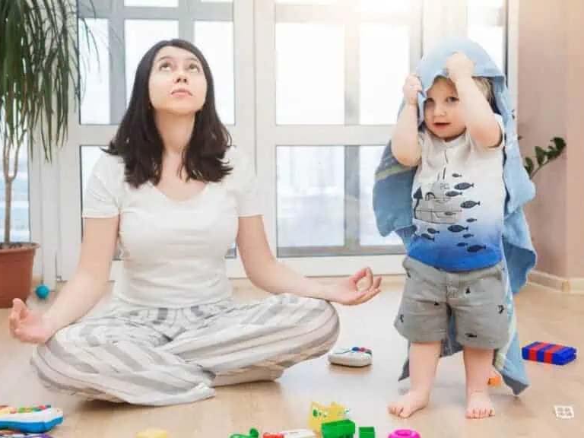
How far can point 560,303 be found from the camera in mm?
3298

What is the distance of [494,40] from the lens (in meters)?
4.13

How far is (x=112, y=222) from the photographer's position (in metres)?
2.01

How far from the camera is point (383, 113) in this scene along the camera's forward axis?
4.05 metres

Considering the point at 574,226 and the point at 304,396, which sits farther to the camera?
the point at 574,226

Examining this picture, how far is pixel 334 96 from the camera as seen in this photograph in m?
4.02

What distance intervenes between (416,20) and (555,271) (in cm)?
137

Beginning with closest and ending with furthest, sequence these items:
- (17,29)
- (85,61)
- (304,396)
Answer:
(304,396) → (17,29) → (85,61)

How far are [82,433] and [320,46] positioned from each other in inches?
105

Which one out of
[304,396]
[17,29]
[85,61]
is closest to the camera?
[304,396]

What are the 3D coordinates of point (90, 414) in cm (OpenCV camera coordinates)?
(-44, 43, 184)

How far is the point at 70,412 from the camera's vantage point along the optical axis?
1.85m

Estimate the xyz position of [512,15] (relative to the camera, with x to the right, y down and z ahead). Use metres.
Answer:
(1.08, -1.00, 4.08)

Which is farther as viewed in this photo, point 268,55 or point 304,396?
point 268,55

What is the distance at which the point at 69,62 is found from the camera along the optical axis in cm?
368

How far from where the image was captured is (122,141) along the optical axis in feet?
6.80

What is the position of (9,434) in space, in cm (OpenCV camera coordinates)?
(-56, 42, 164)

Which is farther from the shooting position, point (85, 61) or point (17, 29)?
point (85, 61)

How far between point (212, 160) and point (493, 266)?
2.46ft

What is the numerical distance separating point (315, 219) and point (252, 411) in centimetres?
227

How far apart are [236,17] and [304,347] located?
2253mm

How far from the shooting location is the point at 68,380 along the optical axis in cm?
182

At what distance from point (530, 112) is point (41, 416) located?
2920 millimetres
